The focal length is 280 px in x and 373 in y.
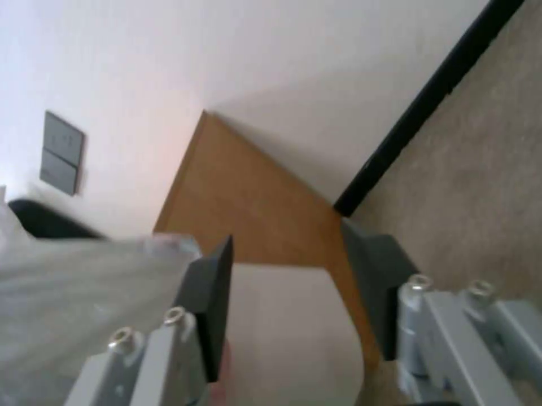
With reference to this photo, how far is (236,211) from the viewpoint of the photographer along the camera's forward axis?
49.7 centimetres

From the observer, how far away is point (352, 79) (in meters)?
0.57

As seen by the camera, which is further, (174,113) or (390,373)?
(174,113)

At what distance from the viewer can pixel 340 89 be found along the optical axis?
58.2 centimetres

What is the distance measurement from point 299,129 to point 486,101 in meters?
0.36

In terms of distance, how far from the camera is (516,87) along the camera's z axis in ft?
1.48

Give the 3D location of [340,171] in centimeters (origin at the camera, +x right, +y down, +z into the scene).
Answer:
(17.5, -6.8, 68.0)

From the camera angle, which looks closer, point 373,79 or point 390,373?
point 390,373

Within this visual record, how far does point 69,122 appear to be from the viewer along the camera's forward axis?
0.66m

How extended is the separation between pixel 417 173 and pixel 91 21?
71.9 cm

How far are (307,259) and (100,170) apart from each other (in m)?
0.58

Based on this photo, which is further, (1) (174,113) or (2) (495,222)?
(1) (174,113)

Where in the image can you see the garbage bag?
(84,282)

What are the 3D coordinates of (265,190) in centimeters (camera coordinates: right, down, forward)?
(-1.1, -2.8, 58.3)

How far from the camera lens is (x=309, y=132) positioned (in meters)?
0.63

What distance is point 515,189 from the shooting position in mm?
404

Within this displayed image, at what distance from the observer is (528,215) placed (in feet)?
1.24

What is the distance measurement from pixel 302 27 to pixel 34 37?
1.842 feet
